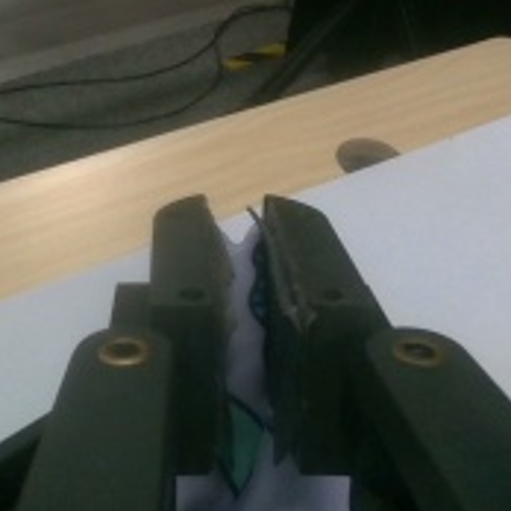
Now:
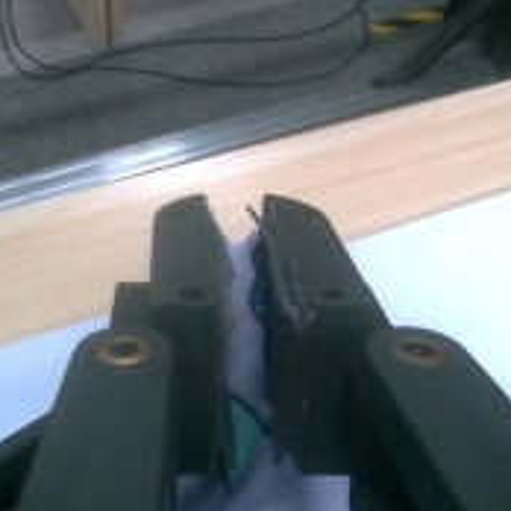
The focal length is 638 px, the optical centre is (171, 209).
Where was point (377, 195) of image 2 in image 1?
[35, 253]
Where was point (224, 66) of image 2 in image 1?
[76, 108]
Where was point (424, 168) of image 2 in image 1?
[96, 220]
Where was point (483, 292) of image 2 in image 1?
hidden
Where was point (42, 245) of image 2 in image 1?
out of view
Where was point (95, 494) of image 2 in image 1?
on the gripper
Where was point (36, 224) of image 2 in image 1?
out of view
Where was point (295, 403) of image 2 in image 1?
on the gripper
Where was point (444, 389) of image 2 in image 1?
on the gripper
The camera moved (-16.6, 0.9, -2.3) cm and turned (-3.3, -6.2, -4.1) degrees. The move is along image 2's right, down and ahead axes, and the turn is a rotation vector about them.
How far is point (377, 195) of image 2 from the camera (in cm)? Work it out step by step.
In image 1: (35, 253)
Lens distortion: small
Without the rotation = (35, 253) rotated by (3.3, 6.2, 4.1) degrees = (105, 209)
Parallax in x = 105 - 377 = -272 px
Pixels from centre = 105 - 171 = -66 px
Depth = (focal length · move right - pixels from centre · move ahead) / parallax = (638 · (-16.6) - (-66) · (-2.3)) / (-272) = (-10590.8 - 151.8) / (-272) = -10742.6 / (-272) = 39.5 cm
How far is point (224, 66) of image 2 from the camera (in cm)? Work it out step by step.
In image 1: (76, 108)
Lens distortion: small
Without the rotation = (76, 108) rotated by (3.3, 6.2, 4.1) degrees = (154, 67)
Parallax in x = 154 - 224 = -70 px
Pixels from centre = 154 - 171 = -17 px
Depth = (focal length · move right - pixels from centre · move ahead) / parallax = (638 · (-16.6) - (-17) · (-2.3)) / (-70) = (-10590.8 - 39.1) / (-70) = -10629.9 / (-70) = 151.9 cm
